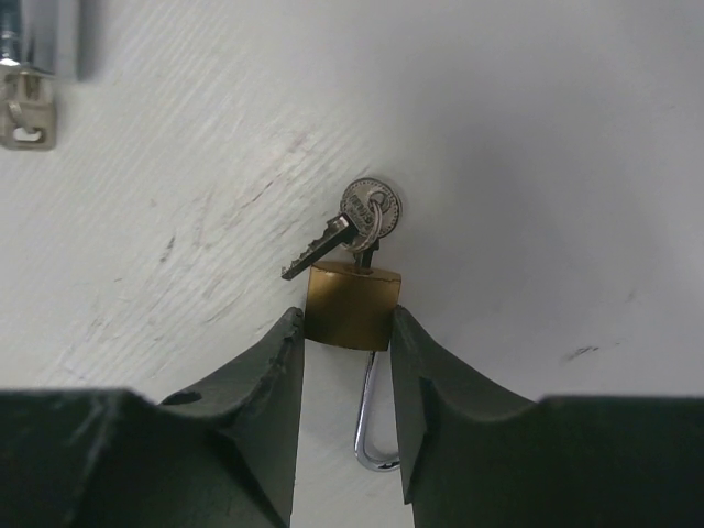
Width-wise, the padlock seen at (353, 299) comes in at 2.8 cm.
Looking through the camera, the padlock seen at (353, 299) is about 13.8 cm away.
